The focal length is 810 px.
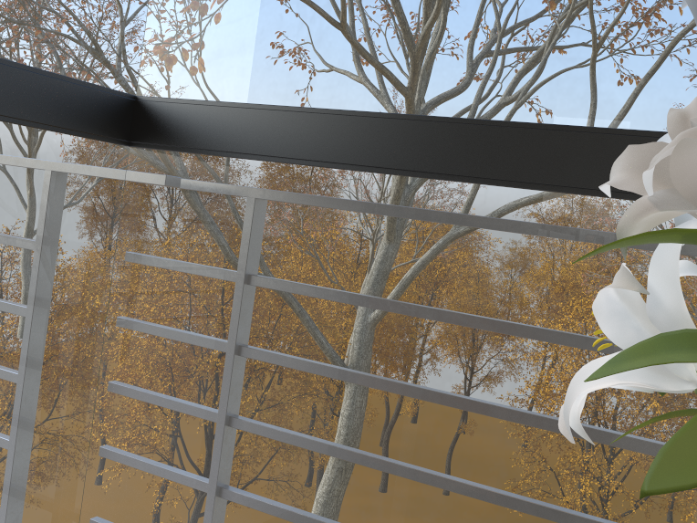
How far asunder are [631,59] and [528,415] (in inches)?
105

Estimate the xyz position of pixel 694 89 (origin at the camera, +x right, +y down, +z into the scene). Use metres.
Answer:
(1.29, -0.64, 2.96)

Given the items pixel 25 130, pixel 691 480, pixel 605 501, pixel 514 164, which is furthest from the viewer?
pixel 605 501

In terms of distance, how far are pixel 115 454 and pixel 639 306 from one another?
605 cm

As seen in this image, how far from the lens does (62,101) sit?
1334mm

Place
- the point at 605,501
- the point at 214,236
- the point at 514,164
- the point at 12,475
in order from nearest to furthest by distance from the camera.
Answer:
the point at 514,164, the point at 12,475, the point at 214,236, the point at 605,501

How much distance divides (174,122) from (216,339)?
15.8 feet

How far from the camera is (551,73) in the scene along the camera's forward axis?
331cm

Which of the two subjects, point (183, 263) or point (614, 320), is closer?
point (614, 320)

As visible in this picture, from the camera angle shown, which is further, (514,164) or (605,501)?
(605,501)

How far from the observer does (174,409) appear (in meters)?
6.14

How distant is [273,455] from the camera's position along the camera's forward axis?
37290 millimetres

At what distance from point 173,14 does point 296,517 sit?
3.28 m

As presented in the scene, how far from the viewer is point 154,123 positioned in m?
1.45

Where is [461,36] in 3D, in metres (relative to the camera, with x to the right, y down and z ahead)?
(0.49, -0.98, 3.49)

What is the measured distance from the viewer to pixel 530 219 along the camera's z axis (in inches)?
124

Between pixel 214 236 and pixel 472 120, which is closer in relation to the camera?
pixel 472 120

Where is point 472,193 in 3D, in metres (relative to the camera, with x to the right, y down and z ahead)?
(2.02, -1.11, 13.15)

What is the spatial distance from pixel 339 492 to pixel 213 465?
348 inches

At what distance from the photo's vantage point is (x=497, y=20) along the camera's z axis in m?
15.2

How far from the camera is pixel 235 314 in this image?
20.0ft

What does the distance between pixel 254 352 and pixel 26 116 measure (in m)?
4.93

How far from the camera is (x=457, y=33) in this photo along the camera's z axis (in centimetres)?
357
